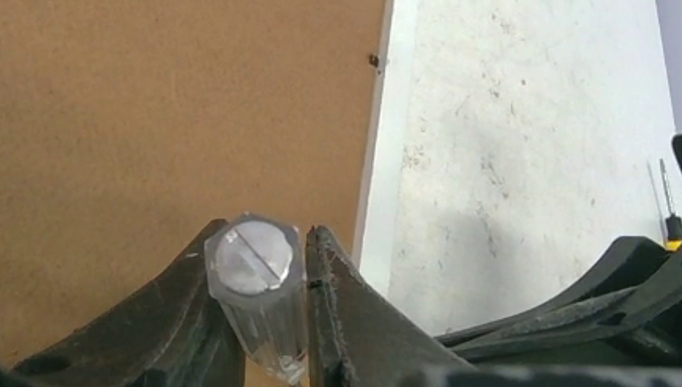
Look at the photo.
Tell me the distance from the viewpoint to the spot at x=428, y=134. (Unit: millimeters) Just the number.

336

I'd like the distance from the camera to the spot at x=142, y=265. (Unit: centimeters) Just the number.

17.9

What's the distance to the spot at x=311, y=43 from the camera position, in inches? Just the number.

9.8

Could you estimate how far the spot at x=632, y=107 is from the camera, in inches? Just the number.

22.9

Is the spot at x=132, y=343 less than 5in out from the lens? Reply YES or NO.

YES

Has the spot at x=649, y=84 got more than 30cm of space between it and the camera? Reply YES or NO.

YES

